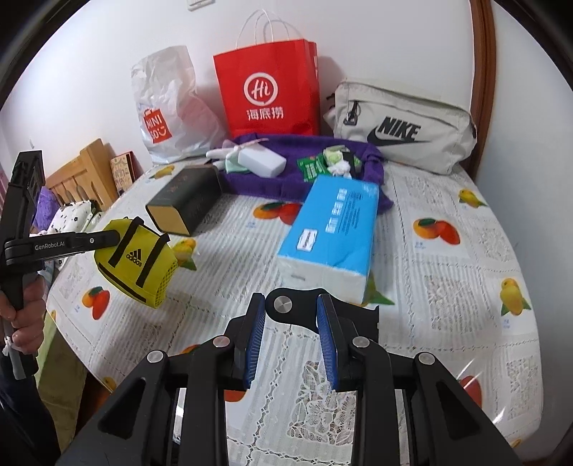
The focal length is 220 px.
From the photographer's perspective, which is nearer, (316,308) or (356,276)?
(316,308)

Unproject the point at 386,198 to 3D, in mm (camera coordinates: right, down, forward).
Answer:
(158, -76, 337)

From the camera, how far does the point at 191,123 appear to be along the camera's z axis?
0.452m

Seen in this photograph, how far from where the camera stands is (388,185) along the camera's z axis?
36.9 centimetres

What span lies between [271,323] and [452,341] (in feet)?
0.649

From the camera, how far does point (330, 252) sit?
20.1 centimetres

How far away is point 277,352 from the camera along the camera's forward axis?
7.59 inches

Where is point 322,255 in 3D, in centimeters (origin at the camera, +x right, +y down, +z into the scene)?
(2.8, 1.0, 20.0)

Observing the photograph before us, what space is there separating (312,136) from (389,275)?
1.212ft

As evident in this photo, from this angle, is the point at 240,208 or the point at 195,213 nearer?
the point at 195,213

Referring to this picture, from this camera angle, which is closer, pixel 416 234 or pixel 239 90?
pixel 416 234

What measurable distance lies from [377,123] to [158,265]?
1.549ft

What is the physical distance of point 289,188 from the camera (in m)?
0.339

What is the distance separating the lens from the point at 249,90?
42.5cm

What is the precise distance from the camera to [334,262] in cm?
19.4

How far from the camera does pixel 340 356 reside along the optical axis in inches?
2.84

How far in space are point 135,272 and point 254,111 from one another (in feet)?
1.494

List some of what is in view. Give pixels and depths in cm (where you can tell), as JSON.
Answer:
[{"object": "fruit-printed lace cloth", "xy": [448, 287]}, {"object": "beige zipped waist bag", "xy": [405, 133], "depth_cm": 38.1}]
